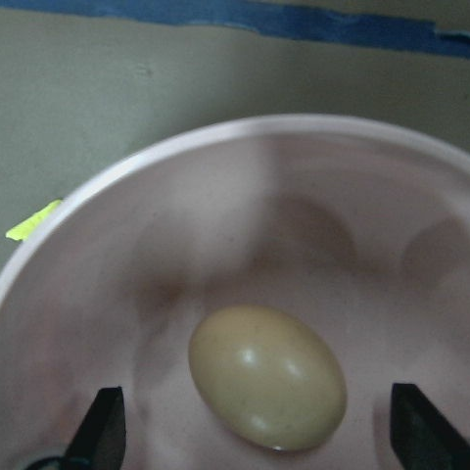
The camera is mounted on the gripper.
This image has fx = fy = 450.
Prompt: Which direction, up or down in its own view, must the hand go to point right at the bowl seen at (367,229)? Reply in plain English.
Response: In image space, the end effector points at the bowl after moving up.

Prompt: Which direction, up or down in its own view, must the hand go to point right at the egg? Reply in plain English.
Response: In image space, the end effector points at the egg after moving up.

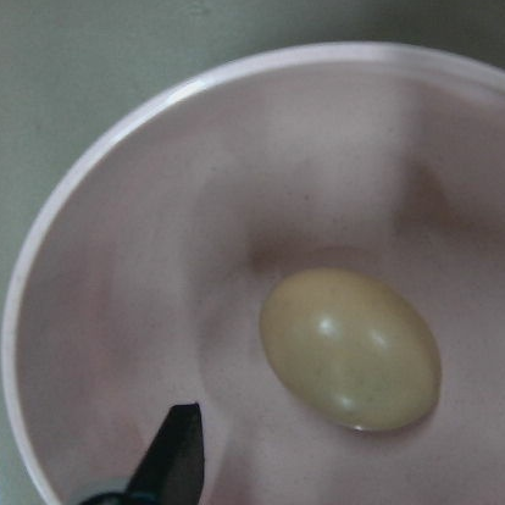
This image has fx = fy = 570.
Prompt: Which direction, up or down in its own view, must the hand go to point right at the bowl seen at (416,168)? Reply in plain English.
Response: In image space, the end effector points at the bowl after moving up.

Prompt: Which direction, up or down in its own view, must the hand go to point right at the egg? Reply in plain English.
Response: In image space, the end effector points at the egg after moving up.

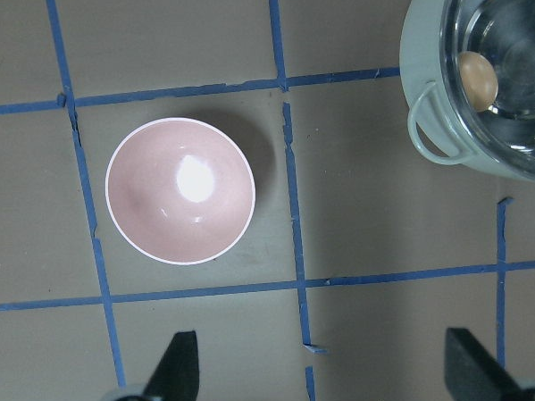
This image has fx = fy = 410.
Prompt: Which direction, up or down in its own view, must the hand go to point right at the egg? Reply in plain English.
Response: In image space, the end effector points at the egg after moving up.

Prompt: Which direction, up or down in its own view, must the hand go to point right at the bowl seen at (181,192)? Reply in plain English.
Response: In image space, the end effector points at the bowl seen at (181,192) after moving up.

